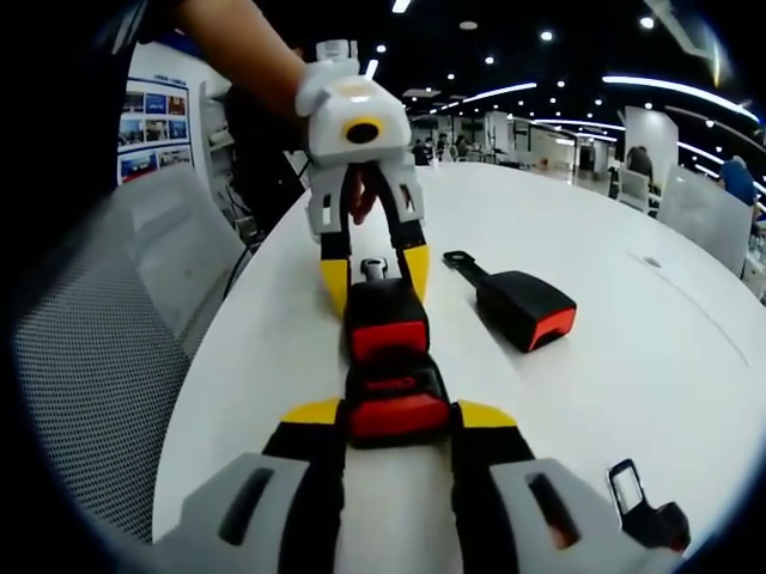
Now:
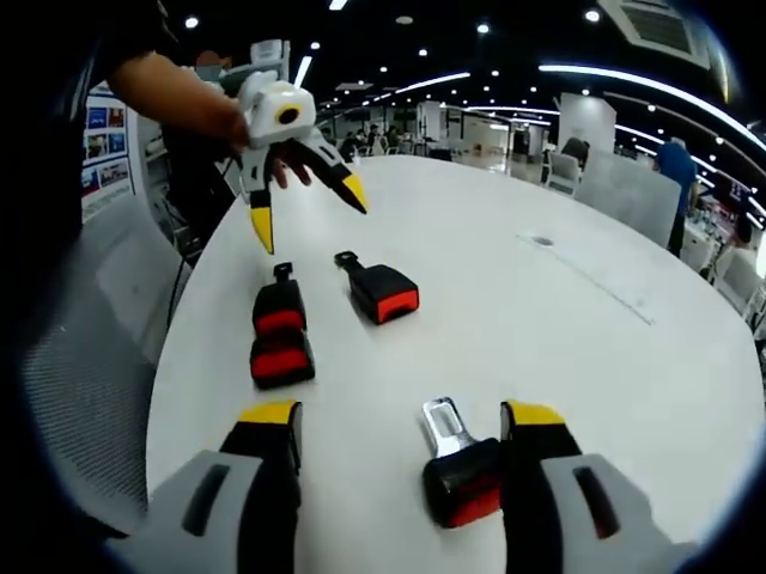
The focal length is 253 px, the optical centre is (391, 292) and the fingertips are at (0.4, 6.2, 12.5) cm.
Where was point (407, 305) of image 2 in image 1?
[559, 328]
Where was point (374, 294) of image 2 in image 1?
[530, 312]
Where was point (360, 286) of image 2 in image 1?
[504, 299]
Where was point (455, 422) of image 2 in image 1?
[637, 490]
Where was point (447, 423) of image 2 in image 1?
[628, 491]
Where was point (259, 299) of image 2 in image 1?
[351, 301]
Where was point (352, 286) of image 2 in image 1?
[480, 296]
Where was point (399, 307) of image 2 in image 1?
[552, 330]
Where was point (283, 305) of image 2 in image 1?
[395, 315]
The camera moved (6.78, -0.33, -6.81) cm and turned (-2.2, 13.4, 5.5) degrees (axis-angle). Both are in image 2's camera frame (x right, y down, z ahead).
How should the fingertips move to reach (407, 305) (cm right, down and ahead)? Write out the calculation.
In image 1: (559, 328)
Lens distortion: too large to triangulate
Estimated depth ≈ 23.8 cm
Right of the camera = (x - centre x) × depth / focal length = (407 - 391) × 23.8 / 253 = 1.5 cm
Down from the camera = (y - centre y) × depth / focal length = (305 - 292) × 23.8 / 253 = 1.2 cm
From the fingertips = (right, down, depth) - fingertips = (1.5, 1.2, 23.8) - (0.4, 6.2, 12.5) = (1.1, -5.0, 11.3) cm
Between the fingers? no
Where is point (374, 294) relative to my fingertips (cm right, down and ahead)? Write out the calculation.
In image 1: (530, 312)
Lens distortion: too large to triangulate
Estimated depth ≈ 22.9 cm
Right of the camera = (x - centre x) × depth / focal length = (374 - 391) × 22.9 / 253 = -1.5 cm
Down from the camera = (y - centre y) × depth / focal length = (294 - 292) × 22.9 / 253 = 0.2 cm
From the fingertips = (right, down, depth) - fingertips = (-1.5, 0.2, 22.9) - (0.4, 6.2, 12.5) = (-1.9, -6.0, 10.4) cm
Between the fingers? no
